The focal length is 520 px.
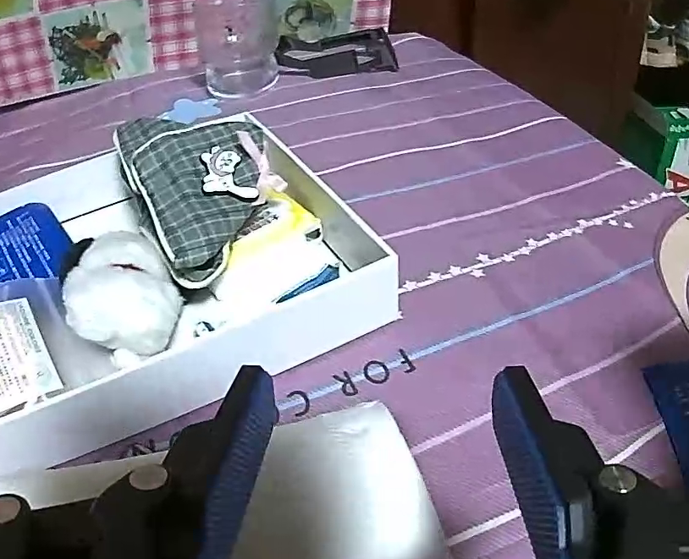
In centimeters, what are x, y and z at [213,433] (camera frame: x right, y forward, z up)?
(-2.5, 9.5, -3.0)

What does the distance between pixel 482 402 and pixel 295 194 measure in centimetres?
16.7

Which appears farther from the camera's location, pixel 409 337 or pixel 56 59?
pixel 56 59

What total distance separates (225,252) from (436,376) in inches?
4.48

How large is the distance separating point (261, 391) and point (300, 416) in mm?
107

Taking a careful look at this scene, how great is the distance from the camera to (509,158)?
365 mm

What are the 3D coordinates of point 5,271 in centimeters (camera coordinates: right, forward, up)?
(-19.4, 25.1, 0.1)

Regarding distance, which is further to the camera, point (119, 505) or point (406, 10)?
point (406, 10)

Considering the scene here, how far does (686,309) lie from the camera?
9.50 inches

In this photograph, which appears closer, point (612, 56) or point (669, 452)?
point (669, 452)

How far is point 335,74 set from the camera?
0.501 metres

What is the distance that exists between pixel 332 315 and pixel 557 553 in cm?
16.4

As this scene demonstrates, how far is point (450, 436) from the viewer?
0.203m

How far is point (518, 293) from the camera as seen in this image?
0.861ft

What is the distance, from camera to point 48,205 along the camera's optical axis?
0.314 metres

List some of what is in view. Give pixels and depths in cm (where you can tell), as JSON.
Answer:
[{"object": "clear glass", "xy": [239, 49]}, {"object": "plaid pouch", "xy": [192, 201], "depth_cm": 23.9}, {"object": "white plush", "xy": [120, 294], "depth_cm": 21.5}, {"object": "black clip", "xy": [336, 53]}, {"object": "white box", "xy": [285, 337], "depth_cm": 21.8}]

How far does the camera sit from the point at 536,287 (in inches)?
10.39

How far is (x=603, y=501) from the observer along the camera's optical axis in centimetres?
7.0
